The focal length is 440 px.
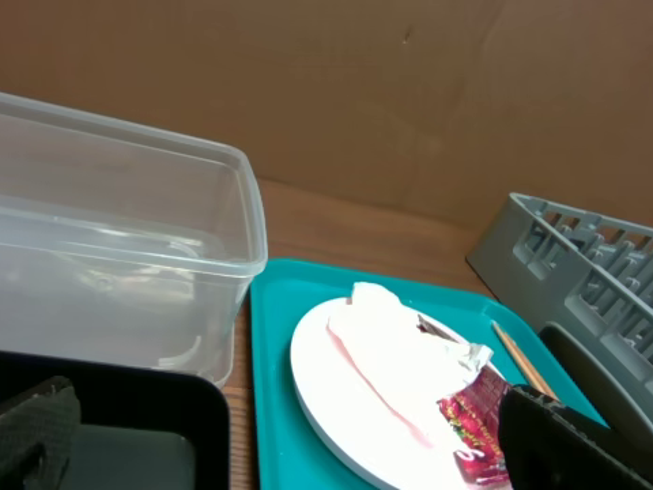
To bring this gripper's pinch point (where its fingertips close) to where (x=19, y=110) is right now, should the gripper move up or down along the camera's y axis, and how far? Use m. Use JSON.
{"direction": "up", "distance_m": 0.138}

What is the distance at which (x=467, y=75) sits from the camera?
1.951 ft

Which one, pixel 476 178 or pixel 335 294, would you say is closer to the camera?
pixel 335 294

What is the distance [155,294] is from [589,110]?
2.189ft

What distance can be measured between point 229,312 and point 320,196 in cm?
39.9

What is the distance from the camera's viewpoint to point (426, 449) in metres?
0.307

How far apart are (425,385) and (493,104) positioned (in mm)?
445

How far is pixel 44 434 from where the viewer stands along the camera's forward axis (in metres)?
0.078

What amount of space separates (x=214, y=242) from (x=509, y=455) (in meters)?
0.346

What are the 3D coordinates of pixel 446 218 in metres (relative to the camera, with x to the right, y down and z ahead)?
(0.189, -0.042, 0.717)

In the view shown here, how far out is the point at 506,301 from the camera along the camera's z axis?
54.4cm

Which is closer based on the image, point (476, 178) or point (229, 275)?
point (229, 275)

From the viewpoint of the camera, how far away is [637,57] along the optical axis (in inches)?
24.53

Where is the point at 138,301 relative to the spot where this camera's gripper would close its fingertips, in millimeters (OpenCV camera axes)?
(-93, -4, 135)

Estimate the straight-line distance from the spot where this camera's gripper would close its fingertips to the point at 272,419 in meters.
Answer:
0.210

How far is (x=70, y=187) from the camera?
36.3 cm

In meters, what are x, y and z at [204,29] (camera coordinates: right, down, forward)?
(-0.144, -0.254, 0.510)

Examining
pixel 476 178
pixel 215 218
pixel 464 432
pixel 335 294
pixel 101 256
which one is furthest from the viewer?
pixel 476 178

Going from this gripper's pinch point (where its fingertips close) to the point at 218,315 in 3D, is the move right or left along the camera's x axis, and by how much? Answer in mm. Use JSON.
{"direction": "left", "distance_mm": 54}

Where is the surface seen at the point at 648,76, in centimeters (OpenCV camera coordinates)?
(44.3, -23.2, 64.2)

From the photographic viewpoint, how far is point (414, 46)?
0.562 meters

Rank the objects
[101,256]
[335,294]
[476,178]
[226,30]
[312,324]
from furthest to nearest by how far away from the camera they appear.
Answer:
[476,178] > [226,30] > [335,294] > [312,324] > [101,256]

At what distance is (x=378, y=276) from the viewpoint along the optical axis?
0.460 meters

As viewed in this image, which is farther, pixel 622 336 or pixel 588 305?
pixel 588 305

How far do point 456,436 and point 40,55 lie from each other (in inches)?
23.23

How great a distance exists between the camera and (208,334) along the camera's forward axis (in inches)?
10.27

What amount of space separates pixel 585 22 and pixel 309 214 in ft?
1.402
